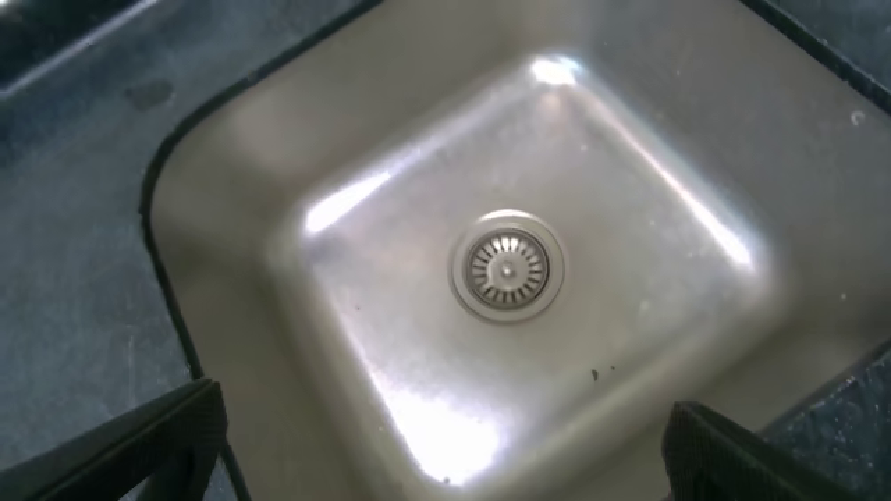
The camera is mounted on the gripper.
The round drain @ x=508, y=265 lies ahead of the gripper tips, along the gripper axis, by 0.320 metres.
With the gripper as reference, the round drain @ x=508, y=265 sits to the right.
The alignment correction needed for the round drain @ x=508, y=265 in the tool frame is 0.057 metres to the right and 0.144 metres down.
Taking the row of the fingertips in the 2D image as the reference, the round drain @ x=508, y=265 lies above it.
